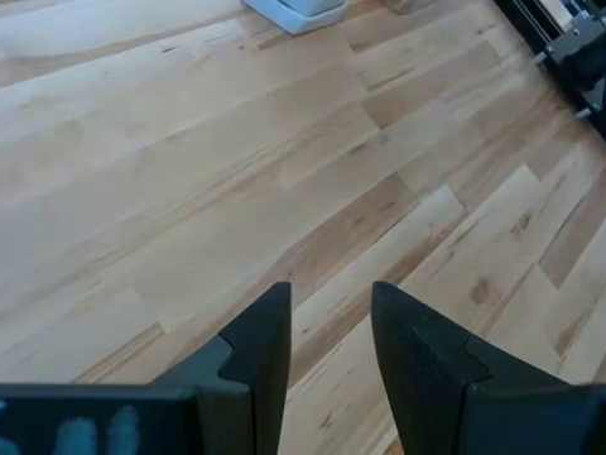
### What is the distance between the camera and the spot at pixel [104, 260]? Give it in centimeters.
29.0 centimeters.

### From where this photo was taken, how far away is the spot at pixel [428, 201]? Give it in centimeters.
43.6 centimeters.

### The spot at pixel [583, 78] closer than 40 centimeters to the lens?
No.

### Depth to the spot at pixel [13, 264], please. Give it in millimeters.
266 millimeters.

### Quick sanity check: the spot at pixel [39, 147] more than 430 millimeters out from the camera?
No.

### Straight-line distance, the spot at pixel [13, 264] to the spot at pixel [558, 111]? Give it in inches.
27.2 inches.

